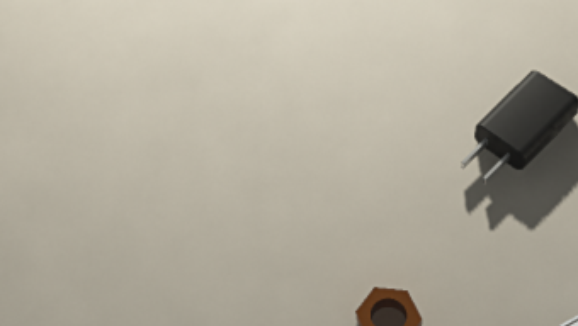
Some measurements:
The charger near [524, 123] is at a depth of 46.4 cm.
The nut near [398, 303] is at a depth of 43.8 cm.
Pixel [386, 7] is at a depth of 52.5 cm.
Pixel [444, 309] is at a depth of 44.6 cm.
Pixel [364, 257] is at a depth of 46.1 cm.
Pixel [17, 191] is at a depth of 49.8 cm.
